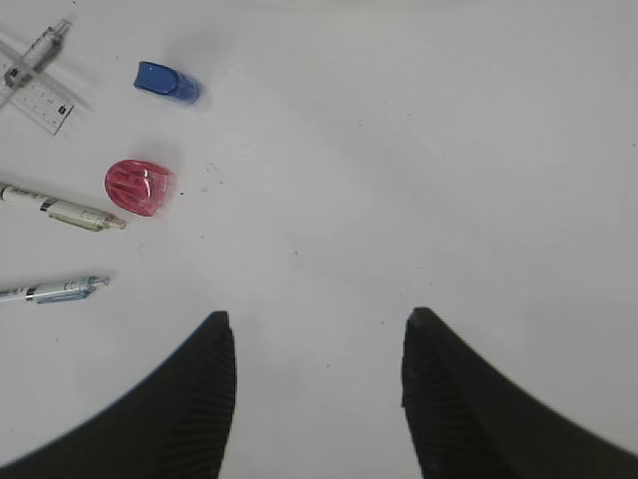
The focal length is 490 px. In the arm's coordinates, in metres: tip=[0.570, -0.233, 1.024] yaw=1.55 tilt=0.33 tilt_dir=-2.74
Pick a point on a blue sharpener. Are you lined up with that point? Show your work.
Blue sharpener: pixel (167, 82)
Where the gripper would land: (355, 216)
Error right in the picture: about -0.123 m
Error up in the picture: about 0.090 m
Picture right, in the arm's axes = (cos(yaw), sin(yaw)) = (cos(1.55), sin(1.55)) = (0.021, 1.000)
Picture up, in the arm's axes = (-sin(yaw), cos(yaw)) = (-1.000, 0.021)
Move = error right * picture right + error up * picture up = -0.123 * (0.021, 1.000) + 0.090 * (-1.000, 0.021) = (-0.093, -0.121) m
New position = tip + move = (0.570, -0.233) + (-0.093, -0.121) = (0.477, -0.354) m
Length of the move = sqrt((-0.093)^2 + (-0.121)^2) = 0.153 m
Lined up (within 0.02 m)? 0.153 >= 0.02, so no
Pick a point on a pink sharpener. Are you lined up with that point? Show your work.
Pink sharpener: pixel (140, 187)
Where the gripper would land: (355, 216)
Error right in the picture: about -0.153 m
Error up in the picture: about 0.020 m
Picture right, in the arm's axes = (cos(yaw), sin(yaw)) = (cos(1.55), sin(1.55)) = (0.021, 1.000)
Picture up, in the arm's axes = (-sin(yaw), cos(yaw)) = (-1.000, 0.021)
Move = error right * picture right + error up * picture up = -0.153 * (0.021, 1.000) + 0.020 * (-1.000, 0.021) = (-0.023, -0.153) m
New position = tip + move = (0.570, -0.233) + (-0.023, -0.153) = (0.547, -0.386) m
Length of the move = sqrt((-0.023)^2 + (-0.153)^2) = 0.155 m
Lined up (within 0.02 m)? 0.155 >= 0.02, so no
